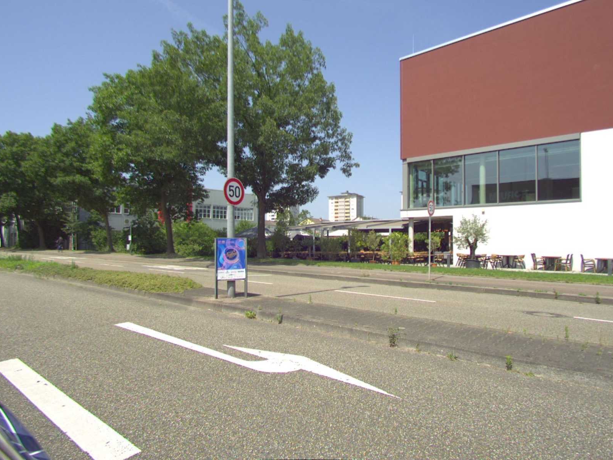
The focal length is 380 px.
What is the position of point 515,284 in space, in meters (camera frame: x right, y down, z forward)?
(7.10, 1.80, 12.93)

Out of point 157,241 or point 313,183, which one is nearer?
point 313,183

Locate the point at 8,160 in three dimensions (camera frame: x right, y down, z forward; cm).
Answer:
(-4077, -919, 5257)

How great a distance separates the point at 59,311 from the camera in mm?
7763

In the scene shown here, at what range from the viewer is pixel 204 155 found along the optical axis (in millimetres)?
20295

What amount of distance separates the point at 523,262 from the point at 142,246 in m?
39.5

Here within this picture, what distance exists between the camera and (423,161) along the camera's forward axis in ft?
85.0

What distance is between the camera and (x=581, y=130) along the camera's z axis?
795 inches

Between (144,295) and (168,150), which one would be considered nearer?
(144,295)

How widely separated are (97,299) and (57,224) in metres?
57.3

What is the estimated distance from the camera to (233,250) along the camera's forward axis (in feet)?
108

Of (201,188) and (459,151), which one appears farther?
(201,188)

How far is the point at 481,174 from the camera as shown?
78.0 ft

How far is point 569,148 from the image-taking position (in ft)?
69.6

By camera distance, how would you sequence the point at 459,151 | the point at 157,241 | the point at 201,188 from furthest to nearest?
1. the point at 157,241
2. the point at 201,188
3. the point at 459,151

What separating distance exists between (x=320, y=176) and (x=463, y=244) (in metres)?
8.97

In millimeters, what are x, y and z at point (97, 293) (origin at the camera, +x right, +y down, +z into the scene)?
(-5432, 1613, 9958)

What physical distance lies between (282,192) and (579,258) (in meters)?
17.3

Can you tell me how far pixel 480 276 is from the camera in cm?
1533

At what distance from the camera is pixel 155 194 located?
32.8 metres

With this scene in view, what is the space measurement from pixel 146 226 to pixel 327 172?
101 ft

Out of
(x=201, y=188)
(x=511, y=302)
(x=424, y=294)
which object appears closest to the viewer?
(x=511, y=302)

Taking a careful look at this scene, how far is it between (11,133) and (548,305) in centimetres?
6655
